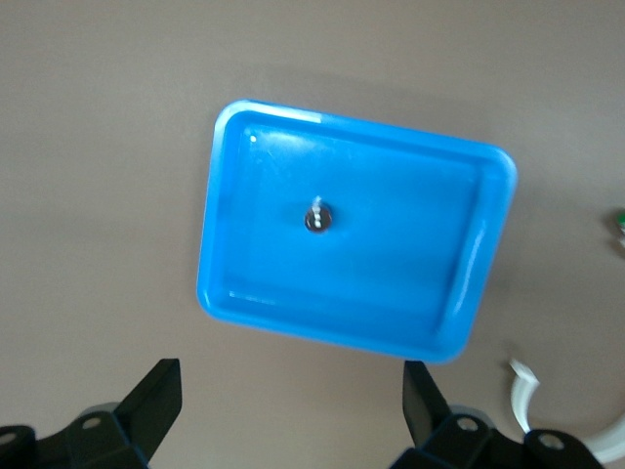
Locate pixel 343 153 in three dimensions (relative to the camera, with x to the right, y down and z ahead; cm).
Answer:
(3.2, -9.8, 43.7)

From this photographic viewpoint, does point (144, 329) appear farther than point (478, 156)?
Yes

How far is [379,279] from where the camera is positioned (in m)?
0.470

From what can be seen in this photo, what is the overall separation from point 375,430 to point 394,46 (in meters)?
0.487

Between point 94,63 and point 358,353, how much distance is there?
0.474 metres

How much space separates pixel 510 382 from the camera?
0.494 m

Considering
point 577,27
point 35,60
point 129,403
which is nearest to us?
point 129,403

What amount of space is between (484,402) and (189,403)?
405 mm

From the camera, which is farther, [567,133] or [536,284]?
[536,284]

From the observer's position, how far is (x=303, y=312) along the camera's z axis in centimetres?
48.1

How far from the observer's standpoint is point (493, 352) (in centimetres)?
48.6

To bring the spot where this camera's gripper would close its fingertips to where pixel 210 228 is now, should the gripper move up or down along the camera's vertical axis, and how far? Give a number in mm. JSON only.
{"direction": "up", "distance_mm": 74}

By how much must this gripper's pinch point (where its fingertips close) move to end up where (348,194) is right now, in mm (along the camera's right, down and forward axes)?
(49, -114, 284)

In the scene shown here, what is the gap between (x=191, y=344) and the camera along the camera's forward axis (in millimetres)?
509

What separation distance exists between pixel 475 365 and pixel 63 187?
57.1cm

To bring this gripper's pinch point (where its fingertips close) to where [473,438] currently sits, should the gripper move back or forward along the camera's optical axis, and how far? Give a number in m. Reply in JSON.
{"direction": "back", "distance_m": 0.066}

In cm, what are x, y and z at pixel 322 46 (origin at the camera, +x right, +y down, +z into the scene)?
(0.8, -21.0, 41.2)

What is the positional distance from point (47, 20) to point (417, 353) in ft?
1.887

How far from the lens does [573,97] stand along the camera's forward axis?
408 millimetres

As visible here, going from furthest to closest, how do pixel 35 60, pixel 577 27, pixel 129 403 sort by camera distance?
pixel 35 60 > pixel 577 27 > pixel 129 403

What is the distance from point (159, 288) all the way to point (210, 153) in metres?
0.189

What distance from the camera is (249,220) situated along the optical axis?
0.462m

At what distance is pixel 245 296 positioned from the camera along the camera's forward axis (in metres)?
0.485

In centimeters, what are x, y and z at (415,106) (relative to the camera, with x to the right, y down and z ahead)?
(11.1, -14.8, 42.1)

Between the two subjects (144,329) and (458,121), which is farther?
(144,329)

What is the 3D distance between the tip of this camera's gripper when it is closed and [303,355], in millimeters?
350

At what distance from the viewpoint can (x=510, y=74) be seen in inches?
16.01
